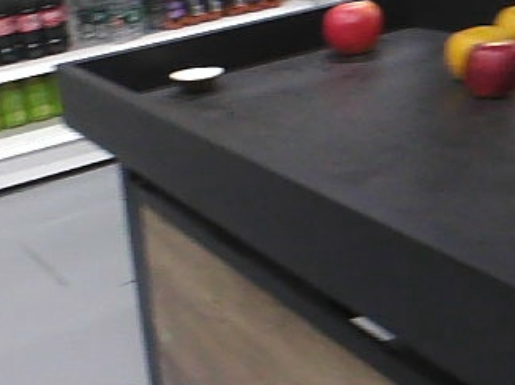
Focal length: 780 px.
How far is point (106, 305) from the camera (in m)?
2.184
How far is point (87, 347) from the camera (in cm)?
199.1
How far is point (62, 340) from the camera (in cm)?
204.7
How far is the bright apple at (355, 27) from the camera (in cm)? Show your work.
Physical span ≈ 9.8 cm
Opposite edges: (323, 27), (381, 27)
Span in the image = 381 - 323 = 58 px
Distance = focal length × physical span / span in the image = 780 × 9.8 / 58 = 131.8 cm
